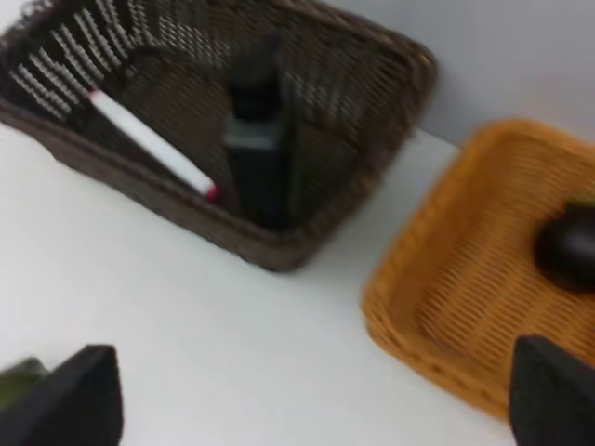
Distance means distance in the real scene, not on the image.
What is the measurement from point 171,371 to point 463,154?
0.828 feet

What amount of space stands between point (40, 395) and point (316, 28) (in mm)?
391

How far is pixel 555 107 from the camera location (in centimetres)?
40.5

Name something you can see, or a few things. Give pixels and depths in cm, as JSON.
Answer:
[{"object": "white marker", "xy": [153, 144], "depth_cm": 45.9}]

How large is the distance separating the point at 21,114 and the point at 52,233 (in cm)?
9.2

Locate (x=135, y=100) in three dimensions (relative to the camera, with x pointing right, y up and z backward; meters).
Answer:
(-0.142, 0.107, -0.491)

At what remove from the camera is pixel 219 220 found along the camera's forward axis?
35.3cm

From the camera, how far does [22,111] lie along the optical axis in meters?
0.417

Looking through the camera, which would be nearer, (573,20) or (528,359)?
(528,359)

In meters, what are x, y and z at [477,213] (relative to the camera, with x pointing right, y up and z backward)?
(0.135, 0.009, -0.433)

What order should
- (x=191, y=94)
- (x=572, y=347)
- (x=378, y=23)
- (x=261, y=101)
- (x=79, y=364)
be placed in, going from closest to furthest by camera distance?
(x=79, y=364) < (x=261, y=101) < (x=572, y=347) < (x=378, y=23) < (x=191, y=94)

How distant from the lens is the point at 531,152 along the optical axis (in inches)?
16.44

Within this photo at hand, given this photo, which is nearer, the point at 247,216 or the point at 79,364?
the point at 79,364

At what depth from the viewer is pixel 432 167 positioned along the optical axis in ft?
1.528

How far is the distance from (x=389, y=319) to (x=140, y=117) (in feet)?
0.917

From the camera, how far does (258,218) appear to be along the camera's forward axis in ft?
1.380

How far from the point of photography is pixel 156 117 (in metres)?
0.482

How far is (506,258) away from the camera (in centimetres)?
42.0
